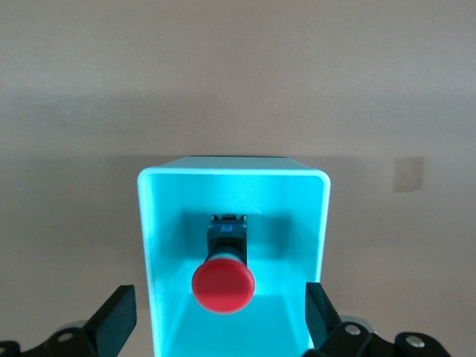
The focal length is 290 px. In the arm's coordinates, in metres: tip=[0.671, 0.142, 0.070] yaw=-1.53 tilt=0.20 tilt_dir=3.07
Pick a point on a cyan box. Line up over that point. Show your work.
Cyan box: pixel (153, 245)
Where the gripper would land: (223, 283)
Gap right in the picture ≈ -0.042 m
Gap up in the picture ≈ 0.020 m
Picture right, in the arm's axes = (cos(yaw), sin(yaw)) = (cos(-1.53), sin(-1.53)) = (0.041, -0.999)
Picture up, in the arm's axes = (-sin(yaw), cos(yaw)) = (0.999, 0.041)
Move = gap right × picture right + gap up × picture up = -0.042 × (0.041, -0.999) + 0.020 × (0.999, 0.041) = (0.018, 0.043) m
New position = tip + move = (0.671, 0.142) + (0.018, 0.043) = (0.689, 0.185) m
Length of the move = √(0.018² + 0.043²) = 0.047 m
Lined up to begin with (within 0.02 m)? 0.047 ≥ 0.02, so no
